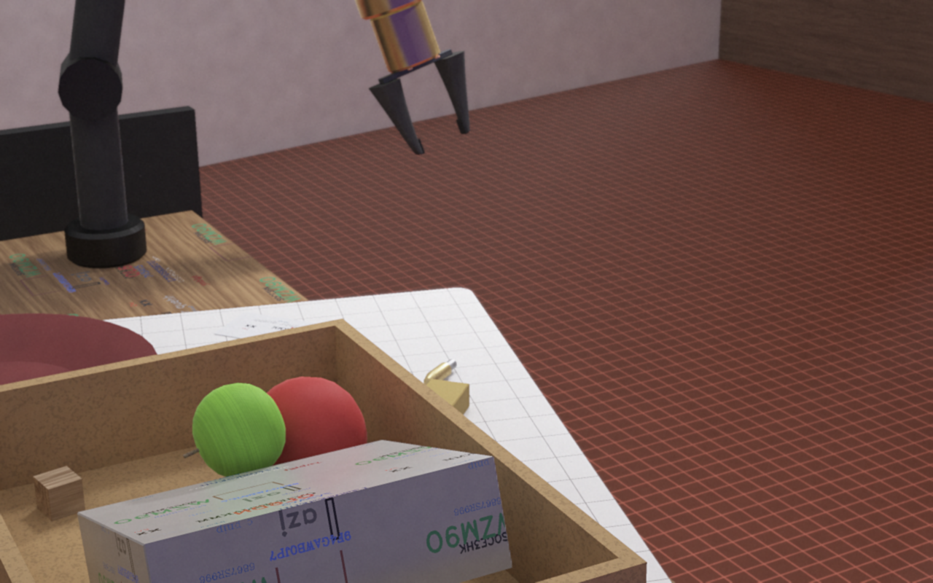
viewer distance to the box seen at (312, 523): 788 millimeters
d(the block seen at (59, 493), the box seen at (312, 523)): 280 millimeters
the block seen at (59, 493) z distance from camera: 996 millimeters
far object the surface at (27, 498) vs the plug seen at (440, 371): the plug seen at (440, 371)
